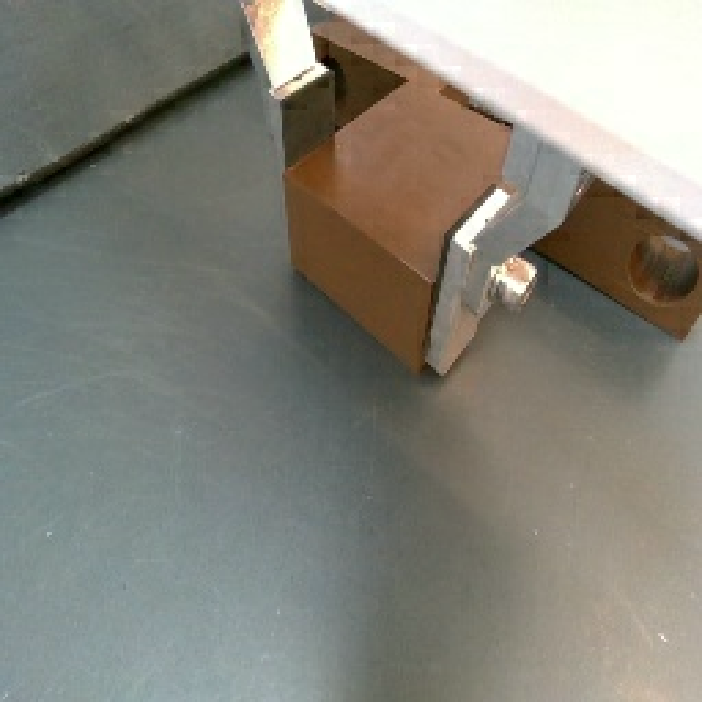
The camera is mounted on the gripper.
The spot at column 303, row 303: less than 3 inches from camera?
nope
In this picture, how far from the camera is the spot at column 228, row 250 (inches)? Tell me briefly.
Close to 6.7 inches.
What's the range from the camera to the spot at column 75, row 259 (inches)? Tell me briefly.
Roughly 6.6 inches.
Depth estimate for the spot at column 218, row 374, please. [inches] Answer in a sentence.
That's 5.4 inches.
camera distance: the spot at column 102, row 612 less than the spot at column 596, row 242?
yep
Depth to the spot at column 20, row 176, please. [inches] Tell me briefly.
Estimated at 7.3 inches.
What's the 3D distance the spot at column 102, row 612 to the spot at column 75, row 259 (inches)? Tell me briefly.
Straight line: 4.4 inches.
